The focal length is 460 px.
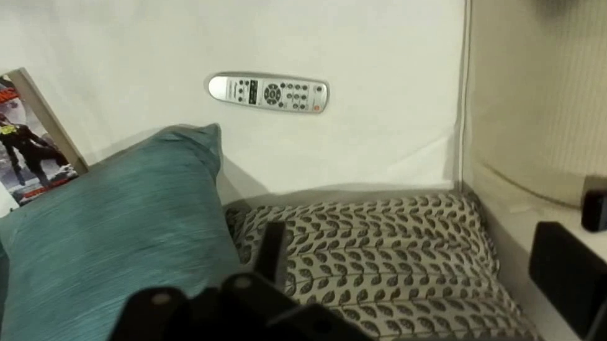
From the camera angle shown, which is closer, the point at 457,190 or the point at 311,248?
the point at 311,248

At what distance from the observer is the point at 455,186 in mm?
747

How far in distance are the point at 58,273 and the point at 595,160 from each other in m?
0.661

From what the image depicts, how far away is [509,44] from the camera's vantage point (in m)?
0.589

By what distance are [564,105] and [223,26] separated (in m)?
0.439

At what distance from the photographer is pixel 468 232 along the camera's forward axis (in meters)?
0.651

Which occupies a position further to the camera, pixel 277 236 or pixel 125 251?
pixel 125 251

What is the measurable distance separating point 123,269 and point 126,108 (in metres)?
0.231

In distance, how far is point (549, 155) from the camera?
1.852 ft

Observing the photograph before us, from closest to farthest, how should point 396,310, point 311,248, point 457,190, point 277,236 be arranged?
point 277,236 → point 396,310 → point 311,248 → point 457,190

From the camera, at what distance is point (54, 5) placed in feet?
1.971

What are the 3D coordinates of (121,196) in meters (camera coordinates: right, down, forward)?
(-0.233, 0.034, 0.596)

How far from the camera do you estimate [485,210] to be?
70.2 centimetres

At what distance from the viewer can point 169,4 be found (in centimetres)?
60.7

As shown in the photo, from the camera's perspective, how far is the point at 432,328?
19.29 inches

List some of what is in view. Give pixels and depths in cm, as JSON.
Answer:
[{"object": "silver remote", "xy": [268, 92], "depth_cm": 65.5}, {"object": "book", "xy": [13, 140], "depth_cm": 63.4}, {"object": "couch", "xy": [386, 147], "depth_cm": 71.1}]

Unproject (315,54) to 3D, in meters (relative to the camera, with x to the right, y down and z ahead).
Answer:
(0.017, -0.162, 0.645)

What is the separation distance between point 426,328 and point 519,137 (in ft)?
0.963
